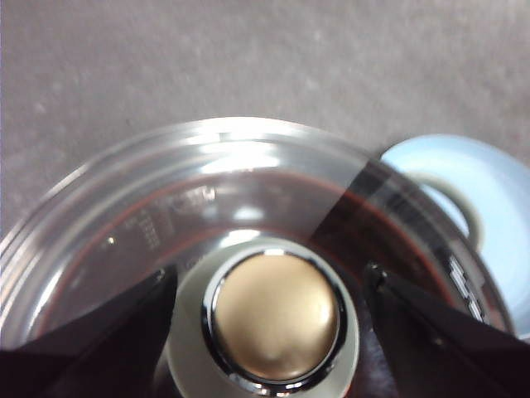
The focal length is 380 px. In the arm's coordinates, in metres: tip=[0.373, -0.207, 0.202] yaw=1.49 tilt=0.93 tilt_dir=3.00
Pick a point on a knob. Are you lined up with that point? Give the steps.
Knob: at (277, 319)
Spot straight below the gripper: (270, 275)
Offset right in the image ≈ 0.001 m
Offset up in the image ≈ -0.016 m
Image right, in the arm's axes = (cos(yaw), sin(yaw)) = (cos(1.49), sin(1.49)) = (0.081, 0.997)
Image up, in the arm's axes = (-sin(yaw), cos(yaw)) = (-0.997, 0.081)
Move = offset right · image right + offset up · image up = 0.001 · (0.081, 0.997) + (-0.016) · (-0.997, 0.081) = (0.016, 0.000) m
New position = tip + move = (0.373, -0.207) + (0.016, 0.000) = (0.389, -0.207) m
Distance to move = √(0.016² + 0.000²) = 0.016 m
Lined up (within 0.02 m)? 0.016 < 0.02, so yes
